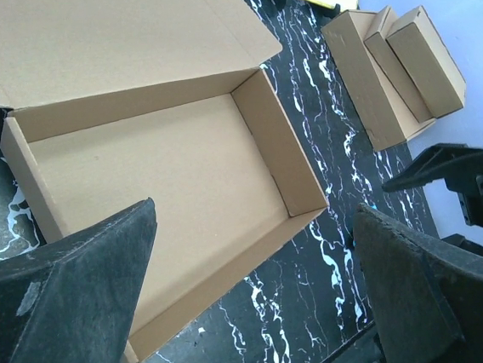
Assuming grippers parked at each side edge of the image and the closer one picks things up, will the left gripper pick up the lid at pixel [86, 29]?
yes
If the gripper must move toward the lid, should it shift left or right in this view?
left
